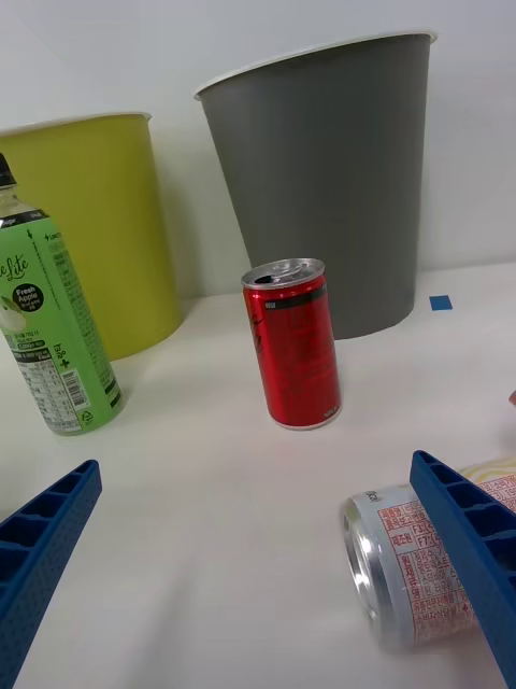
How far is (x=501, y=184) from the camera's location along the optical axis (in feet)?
1.526

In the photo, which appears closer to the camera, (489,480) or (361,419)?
(489,480)

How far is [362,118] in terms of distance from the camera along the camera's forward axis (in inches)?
12.25

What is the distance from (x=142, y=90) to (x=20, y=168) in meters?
0.210

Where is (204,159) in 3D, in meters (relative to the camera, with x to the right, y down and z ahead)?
(-0.062, -0.223, 0.505)

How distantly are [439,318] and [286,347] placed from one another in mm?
209

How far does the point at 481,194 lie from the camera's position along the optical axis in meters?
0.473

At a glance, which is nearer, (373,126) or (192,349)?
(373,126)

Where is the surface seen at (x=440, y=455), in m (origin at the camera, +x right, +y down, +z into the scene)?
(0.105, 0.063, 0.240)

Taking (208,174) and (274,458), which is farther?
(208,174)

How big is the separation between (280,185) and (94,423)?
0.795 ft

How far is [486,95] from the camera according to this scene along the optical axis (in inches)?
16.90

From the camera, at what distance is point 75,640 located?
0.184m

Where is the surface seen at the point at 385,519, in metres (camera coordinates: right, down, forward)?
(0.047, 0.063, 0.152)

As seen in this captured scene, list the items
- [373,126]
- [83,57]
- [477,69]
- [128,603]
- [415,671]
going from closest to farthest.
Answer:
[415,671]
[128,603]
[373,126]
[477,69]
[83,57]

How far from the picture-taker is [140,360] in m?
0.443

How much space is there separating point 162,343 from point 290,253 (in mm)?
185

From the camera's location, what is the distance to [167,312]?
1.580ft

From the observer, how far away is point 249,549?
0.687 ft

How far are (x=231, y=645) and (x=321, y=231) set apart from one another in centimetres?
29.1

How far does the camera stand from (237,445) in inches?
11.21

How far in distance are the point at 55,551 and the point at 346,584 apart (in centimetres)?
12.9

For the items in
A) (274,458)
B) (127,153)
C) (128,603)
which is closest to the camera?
(128,603)
